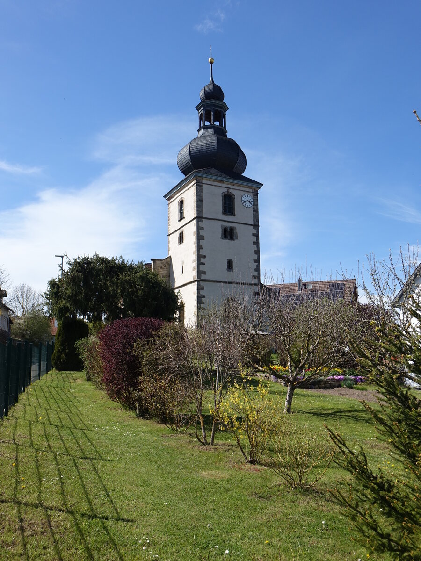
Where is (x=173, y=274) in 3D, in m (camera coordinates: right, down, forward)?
(-3.03, -0.48, 36.69)

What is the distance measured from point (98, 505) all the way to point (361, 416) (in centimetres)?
948

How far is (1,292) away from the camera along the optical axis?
125ft

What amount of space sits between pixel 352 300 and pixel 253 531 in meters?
12.1

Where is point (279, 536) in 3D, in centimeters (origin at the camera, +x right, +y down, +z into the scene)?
(71, 267, 469)

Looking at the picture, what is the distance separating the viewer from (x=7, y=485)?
5.41m

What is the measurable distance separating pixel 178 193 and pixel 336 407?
26.6 meters

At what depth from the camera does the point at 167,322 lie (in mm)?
12797

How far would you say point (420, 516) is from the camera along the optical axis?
110 inches

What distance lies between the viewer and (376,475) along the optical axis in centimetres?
339

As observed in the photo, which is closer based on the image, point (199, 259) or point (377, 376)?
point (377, 376)

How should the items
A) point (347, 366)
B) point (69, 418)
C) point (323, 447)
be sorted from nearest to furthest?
point (323, 447) → point (69, 418) → point (347, 366)

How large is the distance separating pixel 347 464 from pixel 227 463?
432 centimetres

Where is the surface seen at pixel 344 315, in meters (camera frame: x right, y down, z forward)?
(3.70, 0.96, 12.38)

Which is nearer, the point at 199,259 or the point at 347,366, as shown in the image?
the point at 347,366

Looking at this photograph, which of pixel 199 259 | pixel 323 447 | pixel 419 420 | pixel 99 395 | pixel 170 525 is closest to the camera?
pixel 419 420

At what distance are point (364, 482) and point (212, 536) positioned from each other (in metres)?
2.17

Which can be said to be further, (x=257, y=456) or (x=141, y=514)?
(x=257, y=456)

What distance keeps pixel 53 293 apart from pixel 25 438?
694 inches

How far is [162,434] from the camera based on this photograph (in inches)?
364

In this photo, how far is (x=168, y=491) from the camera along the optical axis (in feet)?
19.1

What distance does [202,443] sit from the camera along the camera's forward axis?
8.55 metres

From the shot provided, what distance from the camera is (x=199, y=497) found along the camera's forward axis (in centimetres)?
571
